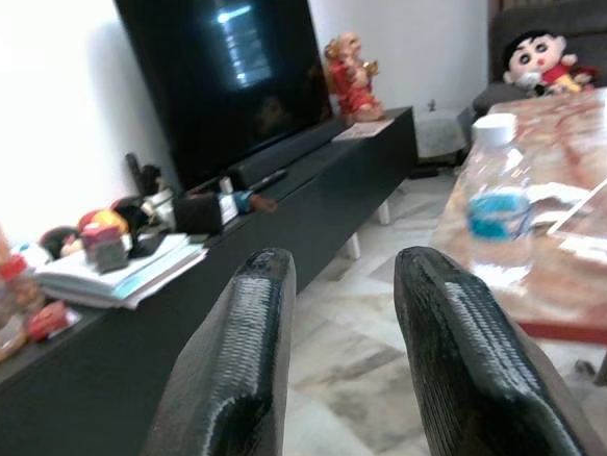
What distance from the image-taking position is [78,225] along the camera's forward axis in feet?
3.689

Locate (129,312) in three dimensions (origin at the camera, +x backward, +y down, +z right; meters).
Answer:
(-0.847, 0.168, -0.345)

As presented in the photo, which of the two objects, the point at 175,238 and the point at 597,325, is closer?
the point at 597,325

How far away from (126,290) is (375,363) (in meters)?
0.781

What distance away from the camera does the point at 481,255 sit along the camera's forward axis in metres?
0.343

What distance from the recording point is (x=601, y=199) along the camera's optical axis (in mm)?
430

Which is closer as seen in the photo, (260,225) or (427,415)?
(427,415)

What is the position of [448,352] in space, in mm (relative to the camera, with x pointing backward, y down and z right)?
(-63, 19, 22)

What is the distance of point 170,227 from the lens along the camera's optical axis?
1.176 m

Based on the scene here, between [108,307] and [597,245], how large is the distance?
80.5cm

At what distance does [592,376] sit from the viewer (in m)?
1.052

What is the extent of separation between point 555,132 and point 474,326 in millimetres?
758

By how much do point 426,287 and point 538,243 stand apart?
0.362 meters

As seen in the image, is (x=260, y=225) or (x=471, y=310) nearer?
(x=471, y=310)

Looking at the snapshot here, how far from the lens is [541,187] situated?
1.542 feet

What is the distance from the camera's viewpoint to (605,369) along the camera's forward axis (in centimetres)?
102.1

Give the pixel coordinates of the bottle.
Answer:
(496, 206)

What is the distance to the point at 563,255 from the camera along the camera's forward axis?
0.355 metres
